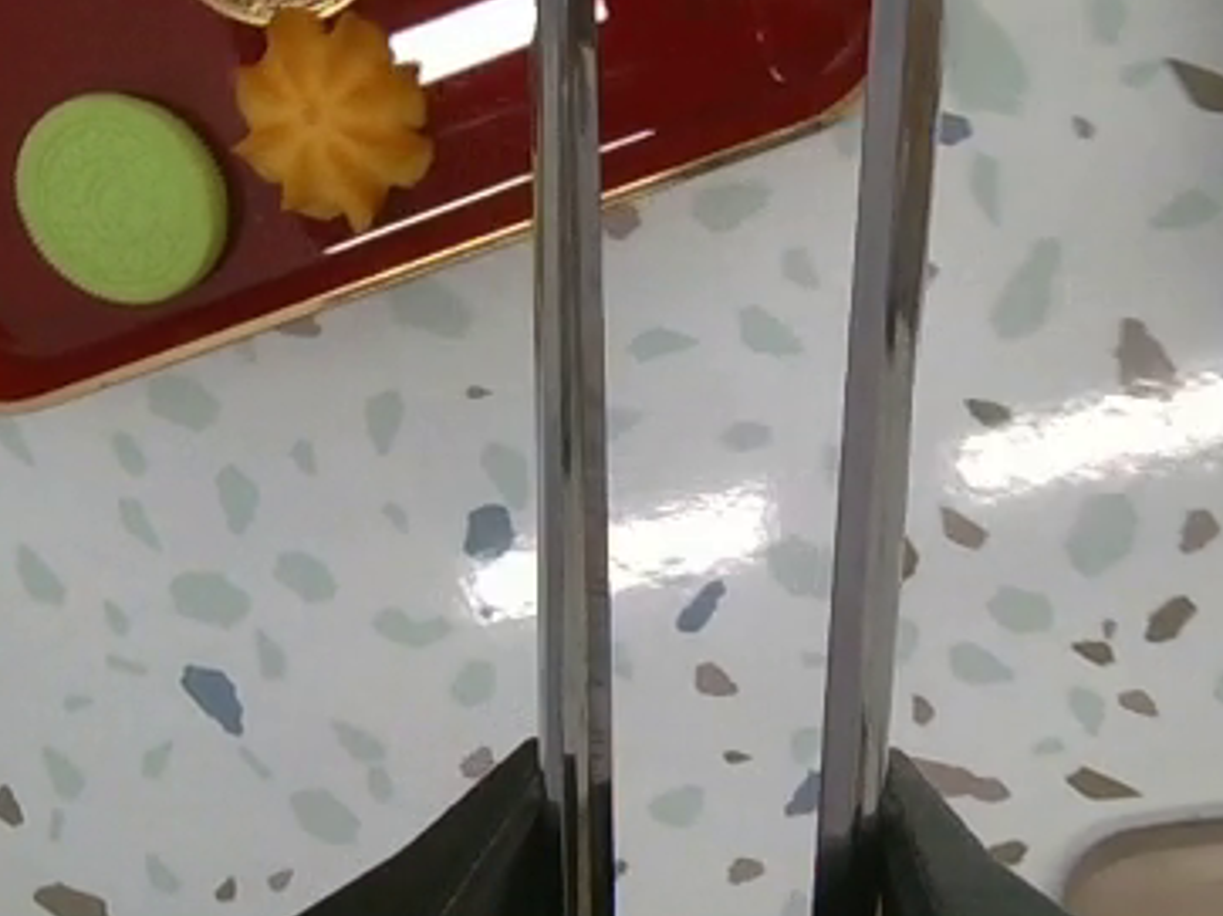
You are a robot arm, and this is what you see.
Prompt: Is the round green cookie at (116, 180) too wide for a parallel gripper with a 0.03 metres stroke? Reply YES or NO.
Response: YES

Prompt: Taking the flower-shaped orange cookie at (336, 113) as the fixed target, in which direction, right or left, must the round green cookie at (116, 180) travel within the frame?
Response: right

